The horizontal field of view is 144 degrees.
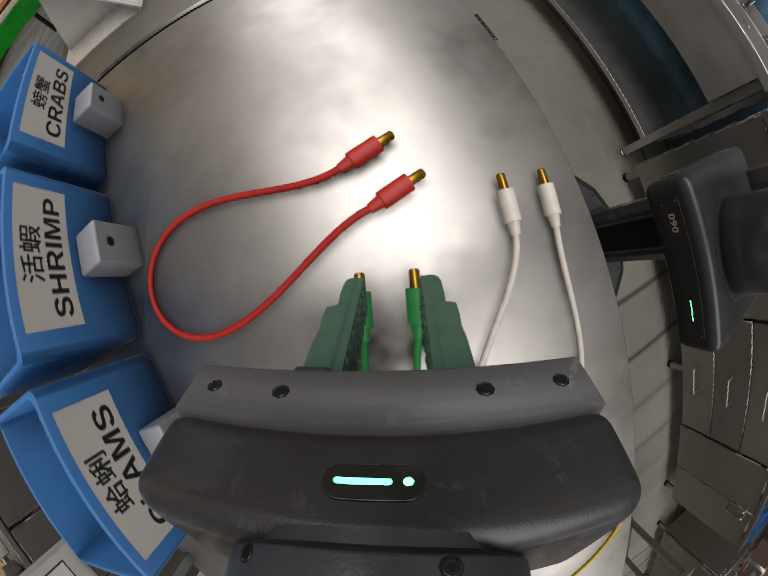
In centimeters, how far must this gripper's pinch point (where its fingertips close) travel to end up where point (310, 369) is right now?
8.0

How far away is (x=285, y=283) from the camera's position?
0.221 m

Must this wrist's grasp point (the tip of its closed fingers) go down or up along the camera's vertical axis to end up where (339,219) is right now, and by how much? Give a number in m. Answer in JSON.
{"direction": "up", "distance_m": 0.055}

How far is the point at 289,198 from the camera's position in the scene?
22.5 cm

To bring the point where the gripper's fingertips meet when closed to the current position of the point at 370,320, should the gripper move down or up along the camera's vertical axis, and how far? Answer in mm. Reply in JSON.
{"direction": "down", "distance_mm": 21}

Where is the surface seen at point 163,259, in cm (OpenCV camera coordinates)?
(-20.0, -2.6, 22.6)

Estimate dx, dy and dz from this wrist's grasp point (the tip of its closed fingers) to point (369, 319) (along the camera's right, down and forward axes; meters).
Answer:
(-0.015, 0.020, 0.052)

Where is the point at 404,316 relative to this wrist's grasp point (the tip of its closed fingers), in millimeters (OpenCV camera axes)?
(11, 19, 65)

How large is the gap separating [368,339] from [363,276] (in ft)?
0.150

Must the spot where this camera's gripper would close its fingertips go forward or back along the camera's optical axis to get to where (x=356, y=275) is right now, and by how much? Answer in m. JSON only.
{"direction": "forward", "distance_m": 0.053}

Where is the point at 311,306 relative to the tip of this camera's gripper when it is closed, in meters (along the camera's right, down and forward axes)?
(-0.060, 0.012, 0.065)

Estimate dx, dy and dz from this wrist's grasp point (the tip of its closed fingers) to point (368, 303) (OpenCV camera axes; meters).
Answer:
(-0.016, 0.008, 0.052)

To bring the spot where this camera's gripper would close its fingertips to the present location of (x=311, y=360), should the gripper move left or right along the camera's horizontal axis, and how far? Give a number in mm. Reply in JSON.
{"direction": "left", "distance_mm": 30}

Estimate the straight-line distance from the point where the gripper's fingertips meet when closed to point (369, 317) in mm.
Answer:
57

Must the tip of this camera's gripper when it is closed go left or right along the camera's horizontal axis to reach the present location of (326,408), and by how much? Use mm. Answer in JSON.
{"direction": "left", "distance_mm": 18}

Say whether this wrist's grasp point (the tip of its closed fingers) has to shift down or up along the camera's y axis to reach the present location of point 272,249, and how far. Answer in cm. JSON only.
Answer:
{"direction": "up", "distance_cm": 3.3}

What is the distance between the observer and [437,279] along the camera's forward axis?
151 millimetres

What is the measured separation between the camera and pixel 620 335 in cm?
23.2
